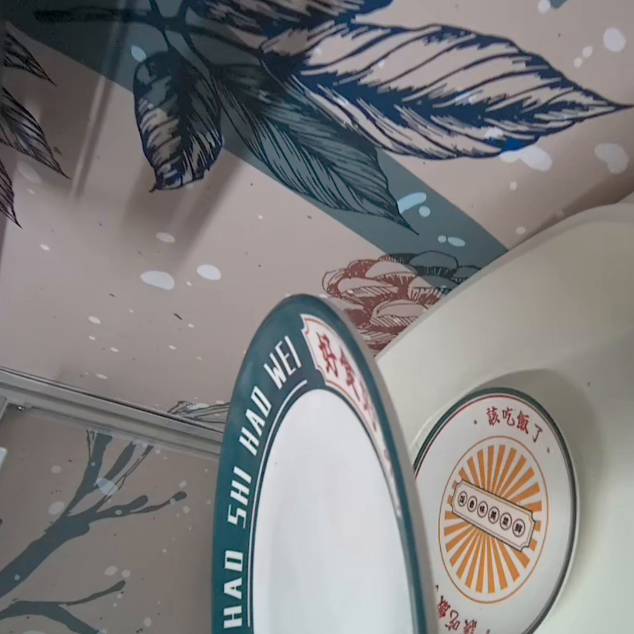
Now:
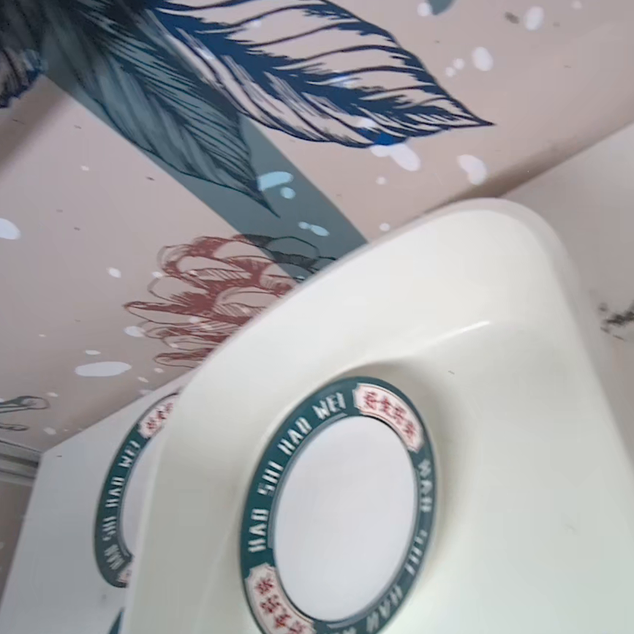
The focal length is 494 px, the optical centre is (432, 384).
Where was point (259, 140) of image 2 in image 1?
[394, 168]
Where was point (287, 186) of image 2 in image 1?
[423, 205]
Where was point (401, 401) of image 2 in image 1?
[538, 413]
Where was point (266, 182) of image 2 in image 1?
[404, 204]
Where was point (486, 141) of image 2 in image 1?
[625, 125]
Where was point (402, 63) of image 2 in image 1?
[525, 66]
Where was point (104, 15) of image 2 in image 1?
[261, 89]
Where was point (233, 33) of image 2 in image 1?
[363, 77]
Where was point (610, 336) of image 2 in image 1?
out of view
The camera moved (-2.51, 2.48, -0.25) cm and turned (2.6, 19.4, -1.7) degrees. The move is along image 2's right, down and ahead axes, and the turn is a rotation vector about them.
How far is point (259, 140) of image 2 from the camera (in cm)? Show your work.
Match in image 1: (394, 168)
Lens distortion: small, but non-square pixels can throw off triangulation
Depth by eye ~ 36.8 cm
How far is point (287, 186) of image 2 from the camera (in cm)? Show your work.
Match in image 1: (423, 205)
Lens distortion: small, but non-square pixels can throw off triangulation
Depth by eye ~ 40.0 cm
